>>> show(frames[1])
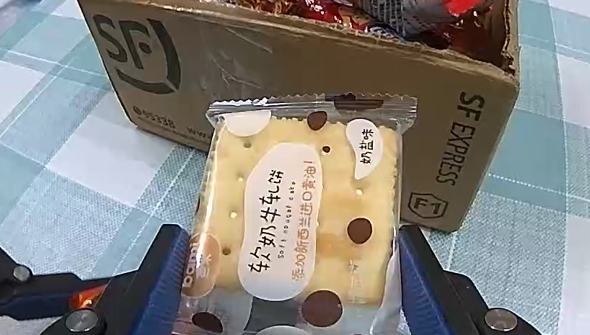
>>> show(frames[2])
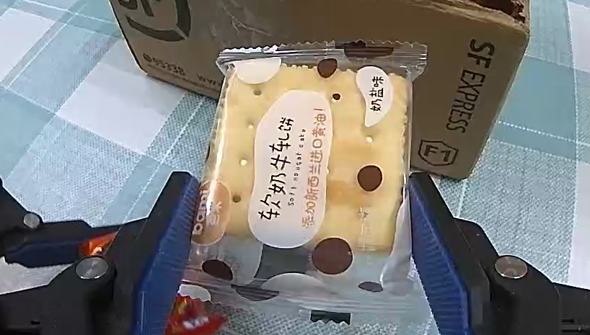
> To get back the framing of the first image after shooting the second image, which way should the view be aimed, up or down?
up
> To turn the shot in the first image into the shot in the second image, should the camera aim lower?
yes
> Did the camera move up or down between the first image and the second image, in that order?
down
